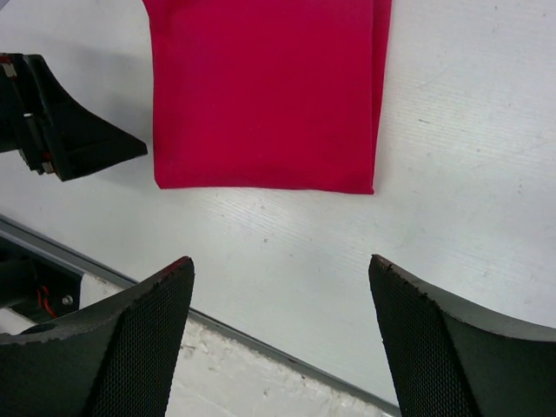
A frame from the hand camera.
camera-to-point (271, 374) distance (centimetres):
38.2
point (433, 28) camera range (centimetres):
29.0
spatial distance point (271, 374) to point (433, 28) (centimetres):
38.0
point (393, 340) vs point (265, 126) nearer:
point (393, 340)
